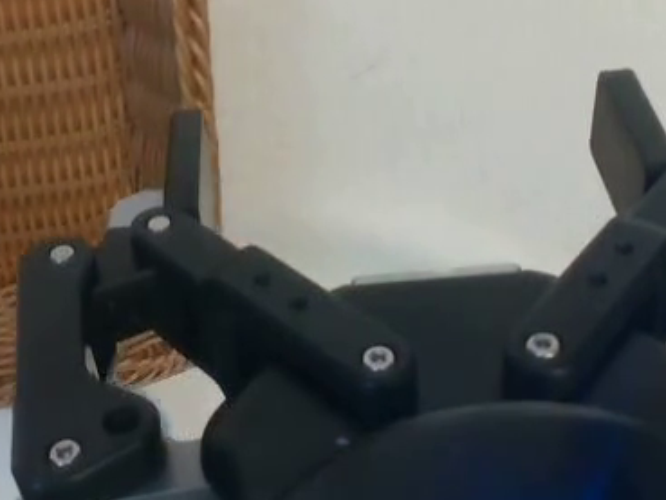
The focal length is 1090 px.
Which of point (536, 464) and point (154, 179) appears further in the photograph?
point (154, 179)

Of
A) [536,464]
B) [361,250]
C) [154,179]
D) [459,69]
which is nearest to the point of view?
[536,464]

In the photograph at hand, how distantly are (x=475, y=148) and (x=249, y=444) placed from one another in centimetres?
42.1

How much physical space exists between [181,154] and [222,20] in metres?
0.29

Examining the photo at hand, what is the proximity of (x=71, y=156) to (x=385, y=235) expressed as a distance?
0.17 meters

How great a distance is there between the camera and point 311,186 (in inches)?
20.93

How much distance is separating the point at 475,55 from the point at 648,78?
3.63 inches

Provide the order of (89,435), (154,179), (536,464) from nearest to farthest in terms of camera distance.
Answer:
(536,464) → (89,435) → (154,179)

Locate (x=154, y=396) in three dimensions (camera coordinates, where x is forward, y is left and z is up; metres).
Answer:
(0.593, 0.098, -0.080)

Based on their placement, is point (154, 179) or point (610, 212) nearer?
point (154, 179)

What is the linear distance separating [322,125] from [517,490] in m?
0.41

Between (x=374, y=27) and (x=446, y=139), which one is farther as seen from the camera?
(x=446, y=139)

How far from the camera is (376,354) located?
13.8 centimetres

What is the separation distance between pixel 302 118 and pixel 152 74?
3.83 inches

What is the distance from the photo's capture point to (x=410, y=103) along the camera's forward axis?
0.52 metres

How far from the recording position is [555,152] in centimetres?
55.5

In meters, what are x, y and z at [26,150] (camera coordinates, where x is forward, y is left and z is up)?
(0.462, 0.130, 0.042)

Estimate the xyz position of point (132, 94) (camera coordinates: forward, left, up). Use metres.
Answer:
(0.454, 0.083, 0.065)

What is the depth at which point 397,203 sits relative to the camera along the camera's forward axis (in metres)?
0.55

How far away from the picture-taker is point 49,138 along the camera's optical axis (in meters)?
0.46

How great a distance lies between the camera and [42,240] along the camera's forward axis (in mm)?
494

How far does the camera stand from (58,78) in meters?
0.45

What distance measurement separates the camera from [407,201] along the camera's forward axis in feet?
1.81
